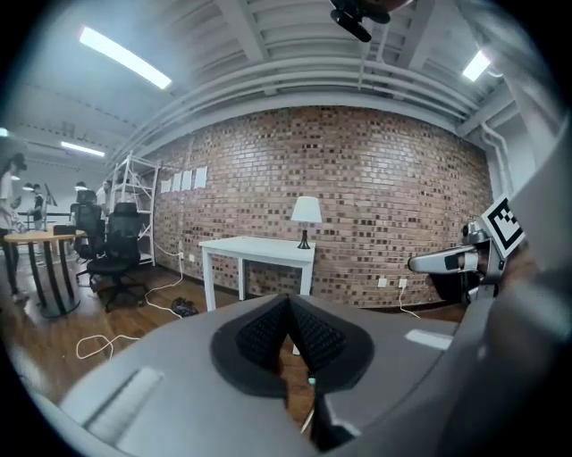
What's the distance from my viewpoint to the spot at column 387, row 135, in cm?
It's about 111.9 cm away.

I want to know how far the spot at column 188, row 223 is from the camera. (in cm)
Roughly 167.5 cm.

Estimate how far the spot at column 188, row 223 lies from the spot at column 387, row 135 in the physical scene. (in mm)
Just about 2770 mm.

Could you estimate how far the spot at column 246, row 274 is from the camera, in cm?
Looks like 148.1 cm.

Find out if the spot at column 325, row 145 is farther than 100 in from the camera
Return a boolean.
false

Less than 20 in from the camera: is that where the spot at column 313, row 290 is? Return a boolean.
false

